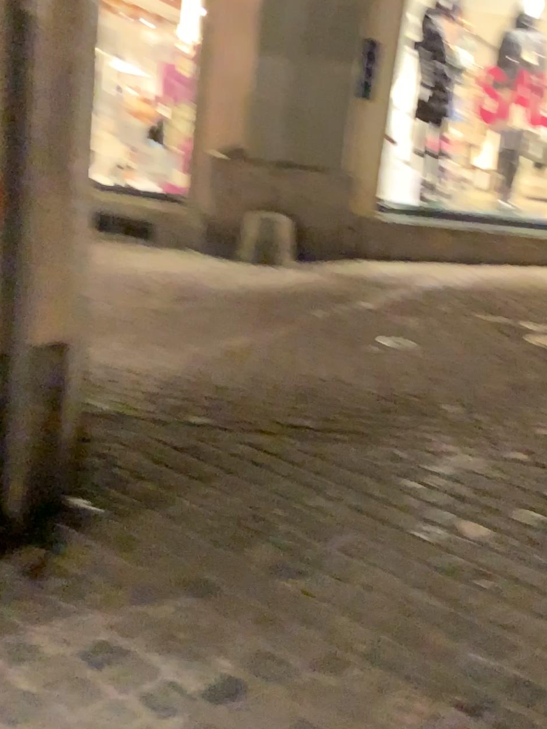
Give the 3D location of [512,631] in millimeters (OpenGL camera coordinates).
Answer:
(531, -593, -2024)

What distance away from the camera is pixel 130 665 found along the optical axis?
1869mm

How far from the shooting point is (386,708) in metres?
1.78

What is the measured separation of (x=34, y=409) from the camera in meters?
2.48

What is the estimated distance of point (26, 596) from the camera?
6.82 ft

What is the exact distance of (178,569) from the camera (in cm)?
221

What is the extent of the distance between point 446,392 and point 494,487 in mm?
954

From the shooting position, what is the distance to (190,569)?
2.21 metres

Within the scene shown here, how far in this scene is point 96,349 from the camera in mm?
3971

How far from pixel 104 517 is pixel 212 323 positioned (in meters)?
2.30

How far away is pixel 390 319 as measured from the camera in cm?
496

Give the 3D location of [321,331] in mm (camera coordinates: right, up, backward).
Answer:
(238, 162, -4573)

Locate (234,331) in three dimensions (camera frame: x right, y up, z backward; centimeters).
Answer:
(-19, 16, -446)

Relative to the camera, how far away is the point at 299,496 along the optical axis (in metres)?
2.60

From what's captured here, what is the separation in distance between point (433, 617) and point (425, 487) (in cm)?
67
